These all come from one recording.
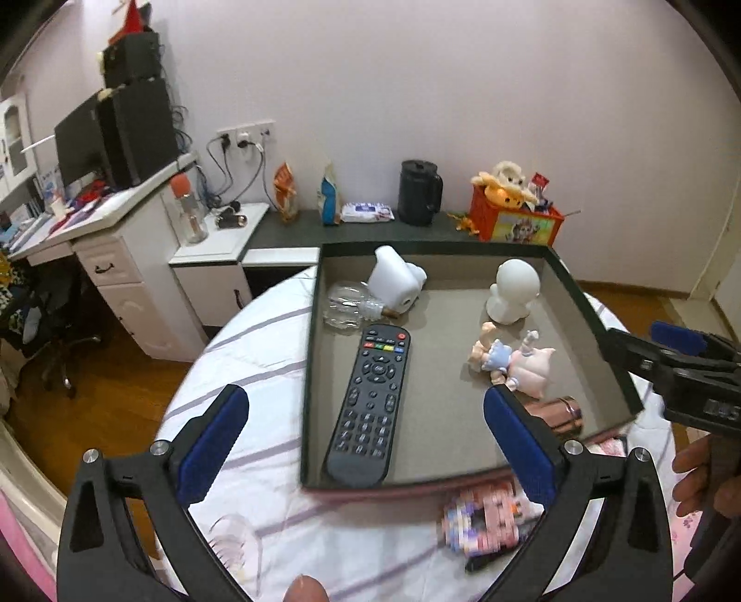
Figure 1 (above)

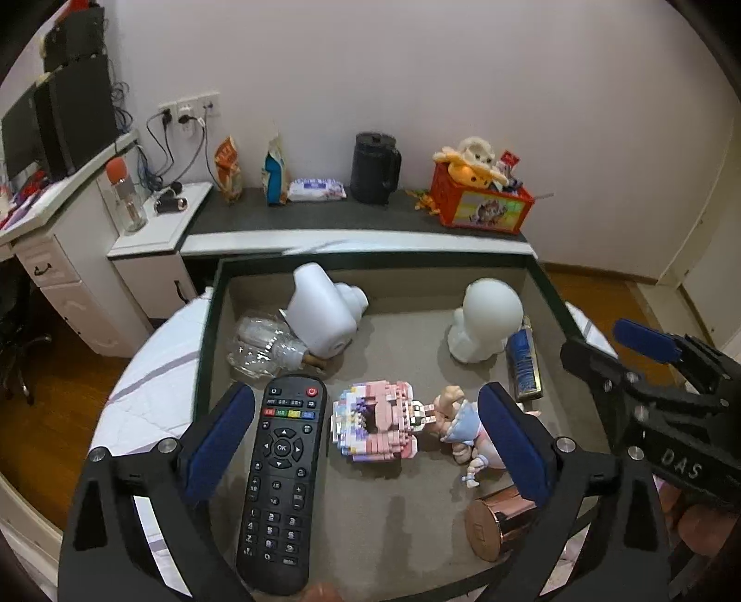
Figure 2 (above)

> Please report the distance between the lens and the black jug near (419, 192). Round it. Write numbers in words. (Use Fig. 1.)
Ninety-two centimetres
